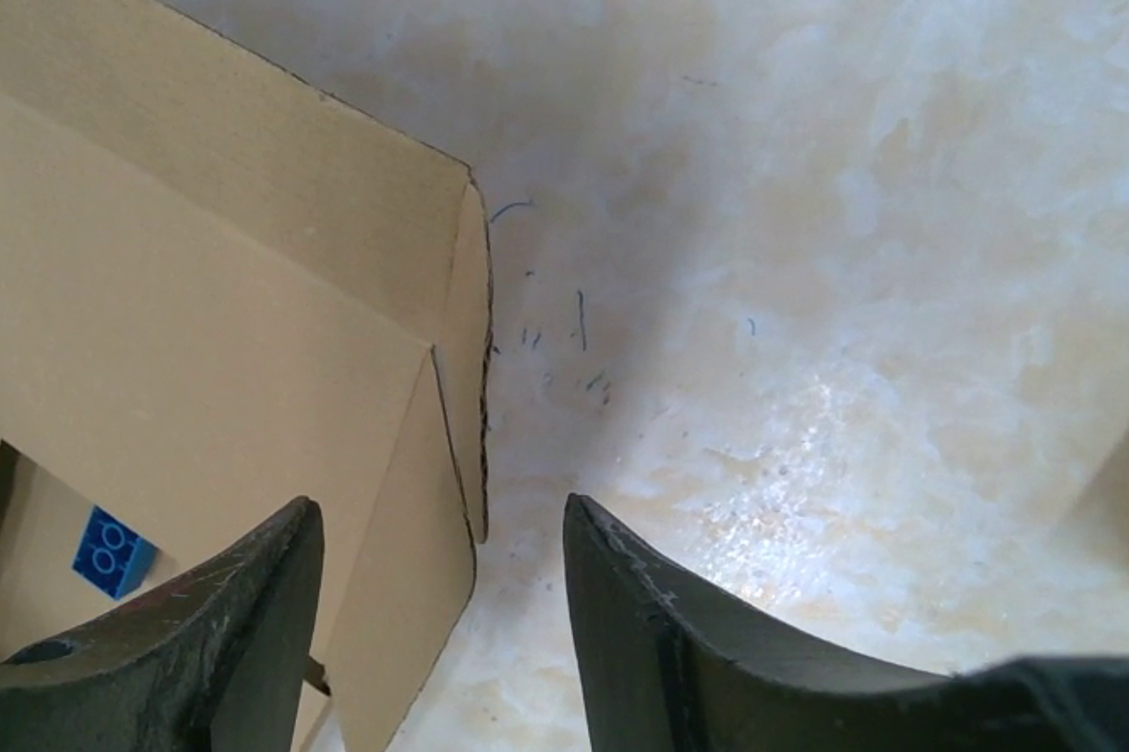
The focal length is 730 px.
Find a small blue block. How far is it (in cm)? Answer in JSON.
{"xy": [110, 561], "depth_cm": 37.5}
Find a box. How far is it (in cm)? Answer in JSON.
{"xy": [159, 261], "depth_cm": 20.7}
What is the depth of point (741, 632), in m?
0.082
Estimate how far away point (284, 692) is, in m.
0.116
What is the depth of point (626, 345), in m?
0.300
